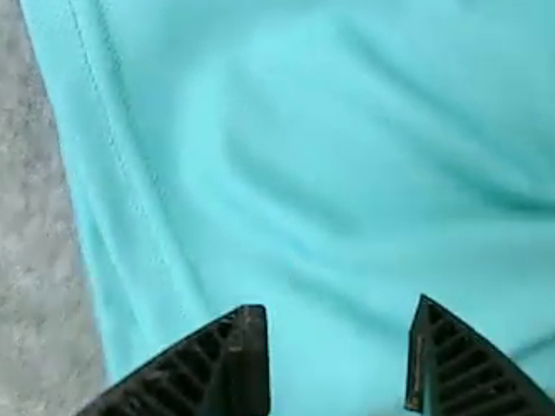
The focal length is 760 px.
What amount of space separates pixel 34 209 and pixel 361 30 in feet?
0.35

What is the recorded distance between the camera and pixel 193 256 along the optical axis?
22.3 centimetres

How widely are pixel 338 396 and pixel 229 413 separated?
0.10 m

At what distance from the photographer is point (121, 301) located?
0.732 feet

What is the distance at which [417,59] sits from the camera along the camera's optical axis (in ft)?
0.71

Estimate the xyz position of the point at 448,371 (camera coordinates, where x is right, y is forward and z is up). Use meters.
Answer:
(0.025, 0.112, -0.024)

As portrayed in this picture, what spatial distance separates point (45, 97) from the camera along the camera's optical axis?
22.4 cm

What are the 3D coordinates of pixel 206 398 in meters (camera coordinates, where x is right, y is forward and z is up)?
(-0.010, 0.109, -0.027)

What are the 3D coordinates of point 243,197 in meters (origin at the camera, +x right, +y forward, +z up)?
(-0.010, 0.220, 0.003)

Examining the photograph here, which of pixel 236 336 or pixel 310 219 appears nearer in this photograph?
pixel 236 336

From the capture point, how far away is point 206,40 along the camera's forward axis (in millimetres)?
218

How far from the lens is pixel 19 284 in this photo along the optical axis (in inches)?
8.77

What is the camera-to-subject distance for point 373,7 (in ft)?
0.71

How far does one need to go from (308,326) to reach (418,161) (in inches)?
2.28

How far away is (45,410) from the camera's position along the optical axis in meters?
0.23

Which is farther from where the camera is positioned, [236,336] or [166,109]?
[166,109]

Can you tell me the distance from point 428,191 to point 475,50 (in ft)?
0.14

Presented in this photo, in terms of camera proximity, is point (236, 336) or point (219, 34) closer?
point (236, 336)

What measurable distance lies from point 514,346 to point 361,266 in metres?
0.05

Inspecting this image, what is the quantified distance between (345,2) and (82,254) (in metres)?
0.11

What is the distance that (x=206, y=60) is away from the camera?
8.64 inches
